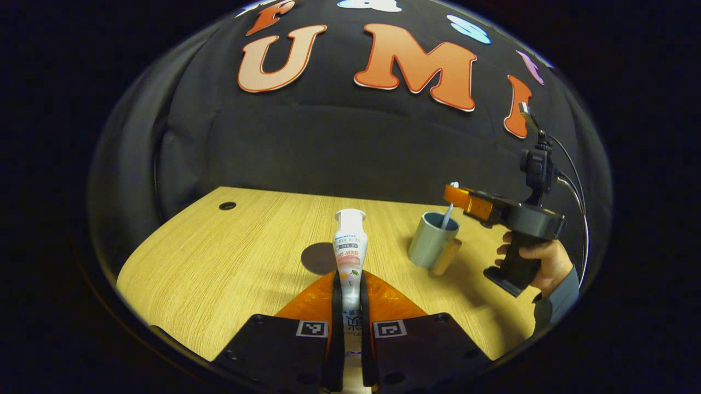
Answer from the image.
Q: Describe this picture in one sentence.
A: A fisheye view shows a gripper holding a white tube over a wooden table, while a hand on the right works a second gripper at a grey-green cup, with large colourful letters on the dark backdrop behind.
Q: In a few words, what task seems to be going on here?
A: Putting toothbrushing items into a cup
Q: Need depth of the surface at column 411, row 327 from the camera. Roughly is fine.
A: 2 inches or so.
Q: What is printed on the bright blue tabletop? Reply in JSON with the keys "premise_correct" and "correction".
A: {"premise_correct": false, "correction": "The tabletop is not bright blue; it is a light yellowish-brown wood colour."}
Q: Tell me how far into the scene the white toothpaste tube at pixel column 350, row 246 sits, measured from the camera. Roughly is fine.
A: Roughly 5 inches.
